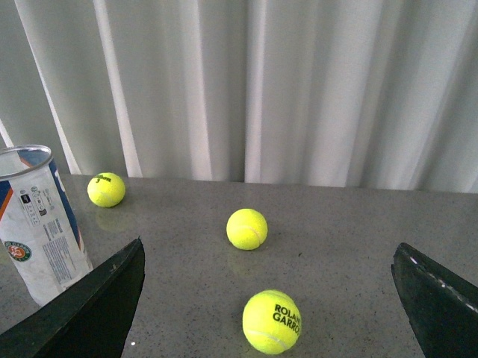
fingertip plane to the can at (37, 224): 0.17 metres.
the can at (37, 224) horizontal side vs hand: Left.
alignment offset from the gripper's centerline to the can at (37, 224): Left 0.23 metres and down 0.13 metres.
